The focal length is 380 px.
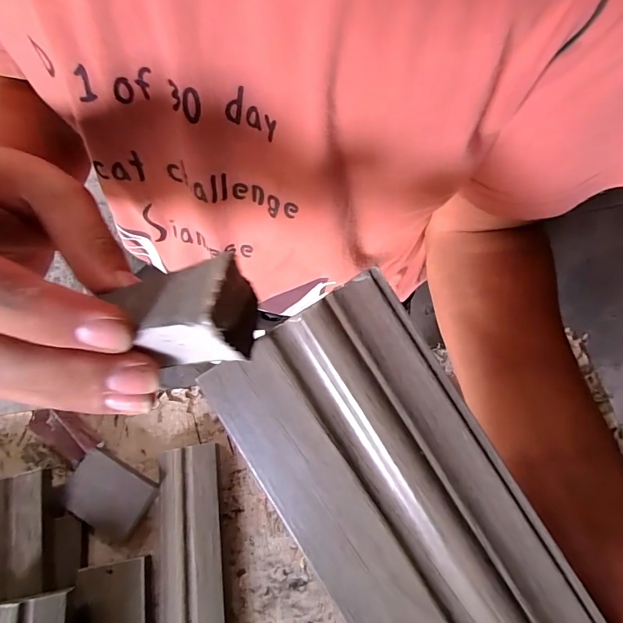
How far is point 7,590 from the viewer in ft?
1.37

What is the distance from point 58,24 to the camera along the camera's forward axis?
161 millimetres

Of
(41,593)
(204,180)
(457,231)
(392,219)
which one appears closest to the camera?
(204,180)

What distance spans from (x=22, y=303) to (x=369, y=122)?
14.9cm

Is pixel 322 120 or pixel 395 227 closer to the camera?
pixel 322 120

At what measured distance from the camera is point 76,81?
0.586ft

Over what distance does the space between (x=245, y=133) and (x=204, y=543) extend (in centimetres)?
45.4

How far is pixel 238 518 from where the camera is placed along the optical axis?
0.48m

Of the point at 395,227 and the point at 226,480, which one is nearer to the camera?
the point at 395,227

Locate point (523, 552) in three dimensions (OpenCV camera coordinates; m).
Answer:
(0.070, 0.080, 0.125)

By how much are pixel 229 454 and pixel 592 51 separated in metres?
0.51

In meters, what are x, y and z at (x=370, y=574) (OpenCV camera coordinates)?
(0.020, 0.087, 0.126)

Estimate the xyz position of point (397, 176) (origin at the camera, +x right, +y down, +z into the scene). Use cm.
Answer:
(4.7, -7.4, 20.7)

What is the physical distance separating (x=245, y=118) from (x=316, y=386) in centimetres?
13.7

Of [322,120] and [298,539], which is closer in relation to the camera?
[298,539]

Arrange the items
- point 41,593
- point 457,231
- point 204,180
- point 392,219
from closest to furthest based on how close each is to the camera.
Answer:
1. point 204,180
2. point 392,219
3. point 457,231
4. point 41,593

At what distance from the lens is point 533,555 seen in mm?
125

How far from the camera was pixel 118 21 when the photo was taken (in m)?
0.16

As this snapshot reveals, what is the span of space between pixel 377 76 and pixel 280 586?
519 millimetres

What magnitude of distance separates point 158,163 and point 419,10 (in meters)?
0.15

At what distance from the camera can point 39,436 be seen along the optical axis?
1.678ft

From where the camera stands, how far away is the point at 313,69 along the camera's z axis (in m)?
0.15

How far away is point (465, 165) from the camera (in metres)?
0.20
